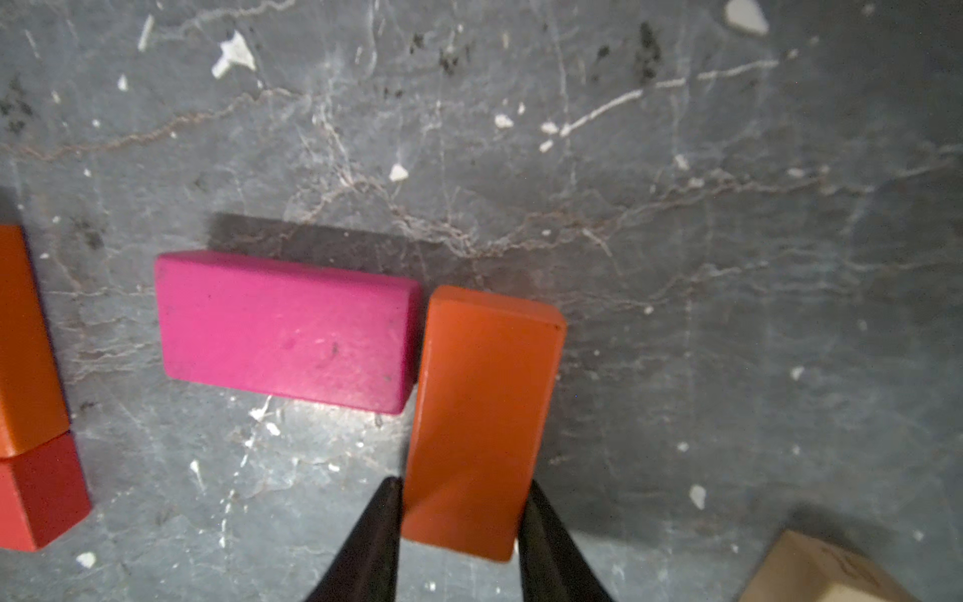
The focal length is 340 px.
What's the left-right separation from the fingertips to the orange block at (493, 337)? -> 0.6 cm right
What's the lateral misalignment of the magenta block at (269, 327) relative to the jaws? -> 4.6 cm left
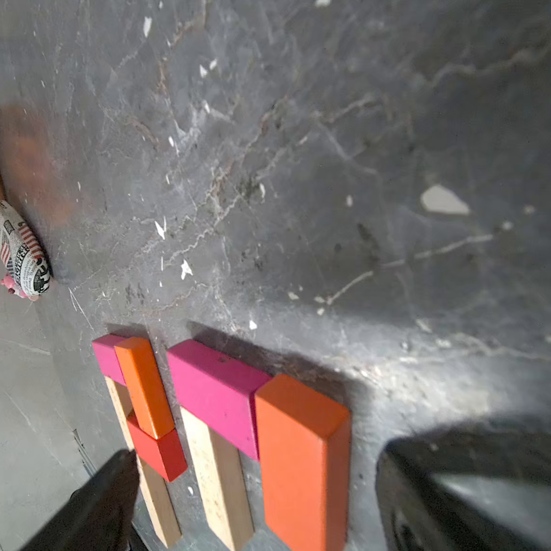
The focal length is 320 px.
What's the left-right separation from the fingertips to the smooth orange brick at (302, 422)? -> 1.2 cm right
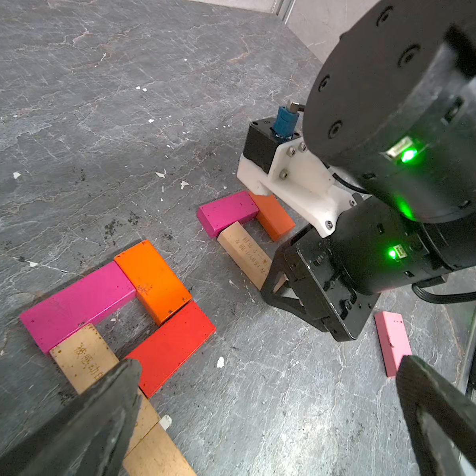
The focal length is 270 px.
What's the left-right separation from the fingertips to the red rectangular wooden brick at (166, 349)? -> 7.1 cm left
